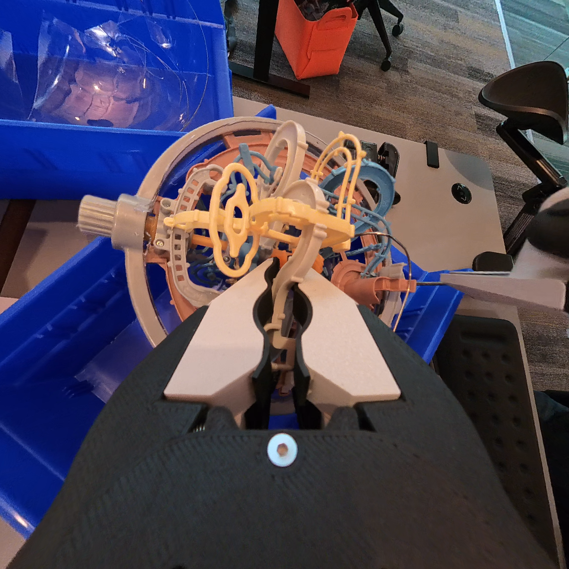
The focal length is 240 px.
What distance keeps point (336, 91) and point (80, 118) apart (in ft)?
5.432

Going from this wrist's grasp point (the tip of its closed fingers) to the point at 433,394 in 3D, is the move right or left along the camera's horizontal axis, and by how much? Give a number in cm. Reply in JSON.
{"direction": "right", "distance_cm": 3.9}

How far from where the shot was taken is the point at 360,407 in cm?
6.1

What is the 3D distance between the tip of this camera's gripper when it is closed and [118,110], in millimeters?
233

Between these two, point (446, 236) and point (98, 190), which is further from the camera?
point (446, 236)

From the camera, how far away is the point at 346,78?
4.836 feet

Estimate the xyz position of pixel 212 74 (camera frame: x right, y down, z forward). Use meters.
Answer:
(-0.084, -0.246, 0.280)

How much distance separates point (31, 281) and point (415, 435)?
1.014 ft

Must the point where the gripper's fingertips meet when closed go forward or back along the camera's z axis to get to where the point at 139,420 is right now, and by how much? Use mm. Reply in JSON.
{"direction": "back", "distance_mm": 94}

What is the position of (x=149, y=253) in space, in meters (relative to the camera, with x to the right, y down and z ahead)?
(-0.075, -0.017, 0.133)

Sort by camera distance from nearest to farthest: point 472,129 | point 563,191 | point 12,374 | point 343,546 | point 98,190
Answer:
point 343,546 → point 563,191 → point 12,374 → point 98,190 → point 472,129

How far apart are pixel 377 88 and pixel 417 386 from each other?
200.7cm

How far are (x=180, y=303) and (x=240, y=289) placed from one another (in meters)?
0.052

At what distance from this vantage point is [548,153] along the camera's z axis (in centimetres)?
170.4

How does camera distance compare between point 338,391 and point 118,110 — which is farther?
point 118,110

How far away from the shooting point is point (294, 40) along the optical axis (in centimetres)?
125.9

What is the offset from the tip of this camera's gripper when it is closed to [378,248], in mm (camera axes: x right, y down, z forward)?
(74, -13, 38)

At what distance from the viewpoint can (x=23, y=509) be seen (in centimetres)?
10.9

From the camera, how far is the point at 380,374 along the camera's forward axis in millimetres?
69

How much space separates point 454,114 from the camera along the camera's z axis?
160.8cm

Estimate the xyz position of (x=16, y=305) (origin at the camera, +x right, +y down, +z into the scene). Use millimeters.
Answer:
(-144, 11, 128)

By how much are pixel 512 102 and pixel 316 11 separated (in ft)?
5.194

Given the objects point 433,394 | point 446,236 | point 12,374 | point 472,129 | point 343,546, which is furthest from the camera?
point 472,129

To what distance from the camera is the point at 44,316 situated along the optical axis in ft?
0.468

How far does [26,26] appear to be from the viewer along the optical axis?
0.807 feet

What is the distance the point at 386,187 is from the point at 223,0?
2051 mm

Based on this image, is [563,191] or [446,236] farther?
[446,236]
